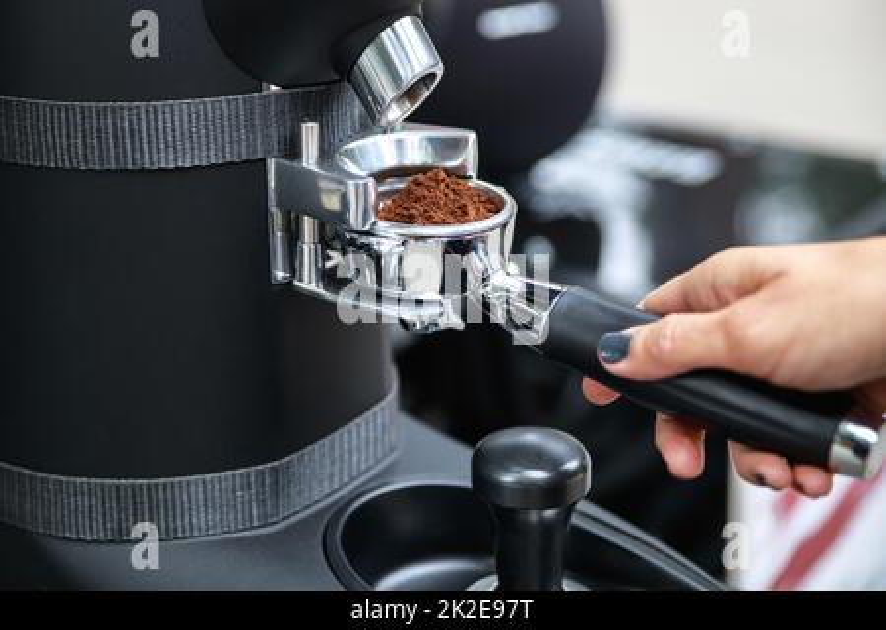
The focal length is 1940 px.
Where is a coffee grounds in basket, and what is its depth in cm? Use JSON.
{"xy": [438, 201], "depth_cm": 87.8}
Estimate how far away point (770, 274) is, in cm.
85.5
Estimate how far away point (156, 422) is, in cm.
93.0
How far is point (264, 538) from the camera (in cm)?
96.7
